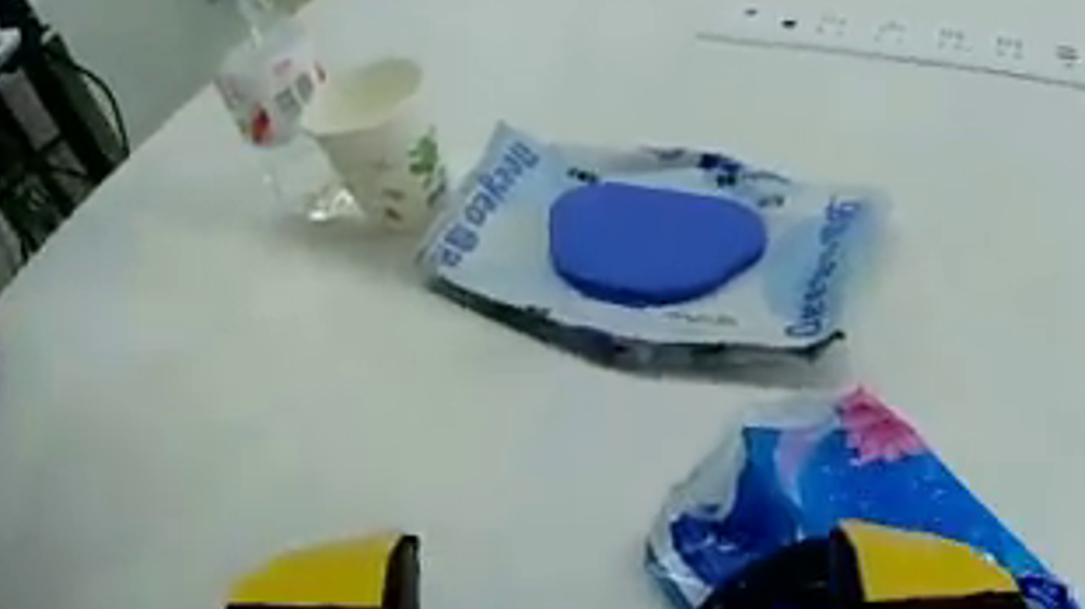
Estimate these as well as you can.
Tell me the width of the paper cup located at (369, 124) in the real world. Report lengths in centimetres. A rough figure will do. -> 6 cm
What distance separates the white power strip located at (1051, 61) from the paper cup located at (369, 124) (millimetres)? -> 416 mm
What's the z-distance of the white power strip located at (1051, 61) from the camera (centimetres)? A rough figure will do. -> 42 cm
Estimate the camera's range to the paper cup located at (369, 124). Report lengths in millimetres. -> 354 mm
